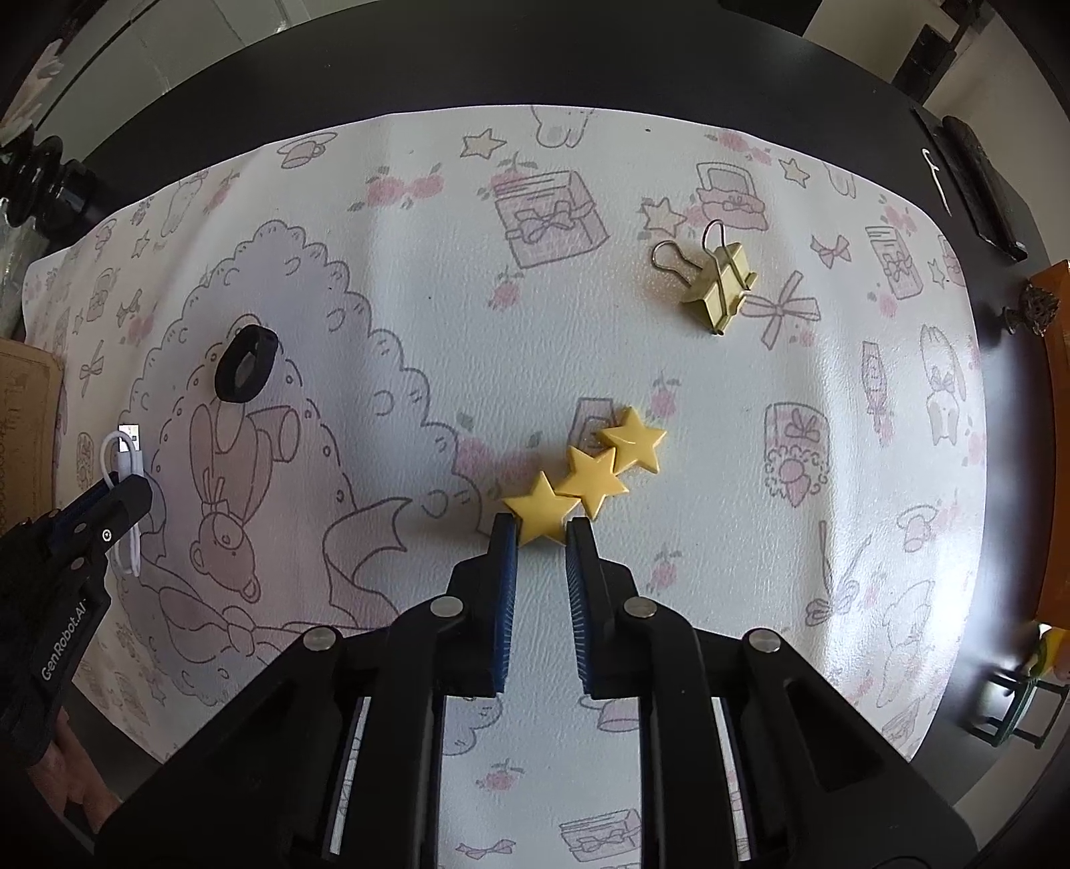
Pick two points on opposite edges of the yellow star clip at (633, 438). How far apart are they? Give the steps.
Real span ≈ 2.0 cm
Edge pixels: (624, 416), (648, 471)
Span in pixels = √((648 − 624)² + (471 − 416)²) = 60 px
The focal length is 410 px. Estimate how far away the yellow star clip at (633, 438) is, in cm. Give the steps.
Distance from the camera = focal length × real span ÷ span in pixels = 410 × 2.0 ÷ 60 = 13.7 cm
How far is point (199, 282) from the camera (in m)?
0.15
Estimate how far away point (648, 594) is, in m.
0.14
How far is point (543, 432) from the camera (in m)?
0.14
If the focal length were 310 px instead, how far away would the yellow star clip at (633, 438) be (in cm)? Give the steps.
Distance from the camera = focal length × real span ÷ span in pixels = 310 × 2.0 ÷ 60 = 10.3 cm
